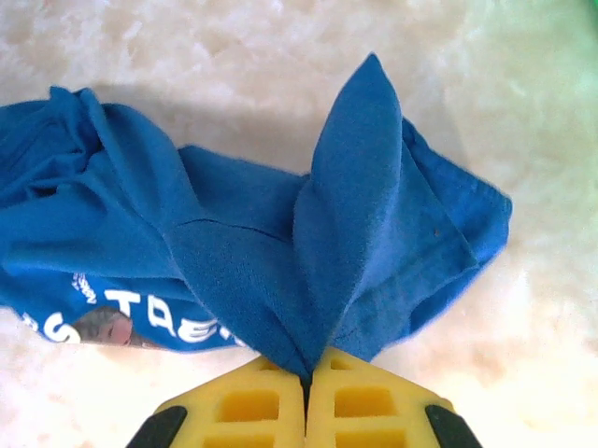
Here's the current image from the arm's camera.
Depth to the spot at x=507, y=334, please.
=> 24.4 centimetres
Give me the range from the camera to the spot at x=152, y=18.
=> 38.2 centimetres
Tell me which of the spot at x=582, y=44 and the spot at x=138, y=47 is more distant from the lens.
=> the spot at x=138, y=47
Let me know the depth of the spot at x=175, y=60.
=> 36.1 centimetres
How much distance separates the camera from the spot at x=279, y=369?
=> 8.0 centimetres
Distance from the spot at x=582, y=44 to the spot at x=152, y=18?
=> 39.2 centimetres
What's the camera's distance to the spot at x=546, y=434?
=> 22.7 centimetres
